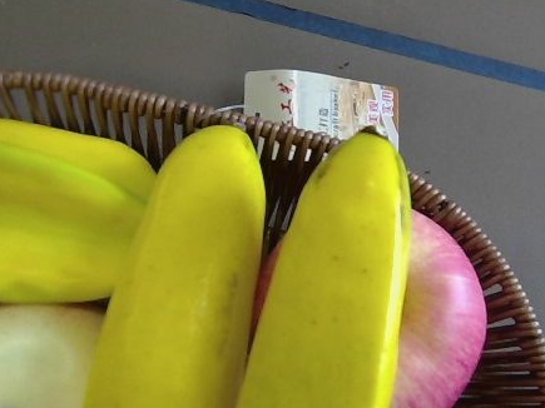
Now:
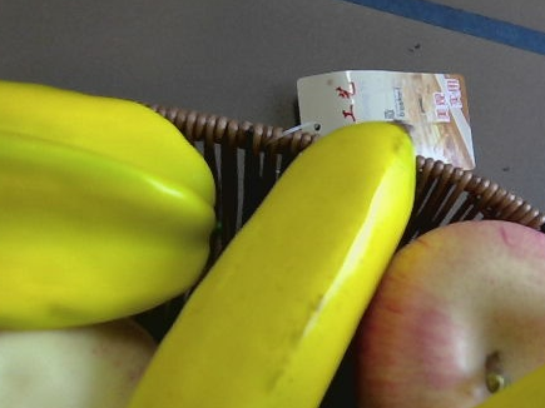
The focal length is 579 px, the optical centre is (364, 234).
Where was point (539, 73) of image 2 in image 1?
[457, 86]
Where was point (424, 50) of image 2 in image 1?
[352, 67]
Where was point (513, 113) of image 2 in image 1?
[433, 122]
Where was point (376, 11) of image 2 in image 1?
[309, 33]
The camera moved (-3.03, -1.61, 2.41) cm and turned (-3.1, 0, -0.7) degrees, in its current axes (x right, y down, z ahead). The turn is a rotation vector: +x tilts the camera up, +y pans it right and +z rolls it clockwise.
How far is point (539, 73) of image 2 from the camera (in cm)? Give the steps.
Same point in image 1: (457, 86)
Lens distortion: small
Without the rotation = (457, 86) rotated by (3.1, 0, 0.7) degrees = (460, 53)
Parallax in x = 460 - 539 = -79 px
Pixels from centre = 460 - 364 = 96 px
Depth = (focal length × move right - pixels from centre × move ahead) / parallax = (579 × (-3.03) - 96 × 2.41) / (-79) = (-1754.37 - 231.36) / (-79) = -1985.73 / (-79) = 25.1 cm
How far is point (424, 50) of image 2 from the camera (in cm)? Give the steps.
Same point in image 1: (352, 67)
Lens distortion: small
Without the rotation = (352, 67) rotated by (3.1, 0, 0.7) degrees = (354, 32)
Parallax in x = 354 - 424 = -70 px
Pixels from centre = 354 - 364 = -10 px
Depth = (focal length × move right - pixels from centre × move ahead) / parallax = (579 × (-3.03) - (-10) × 2.41) / (-70) = (-1754.37 - (-24.1)) / (-70) = -1730.27 / (-70) = 24.7 cm
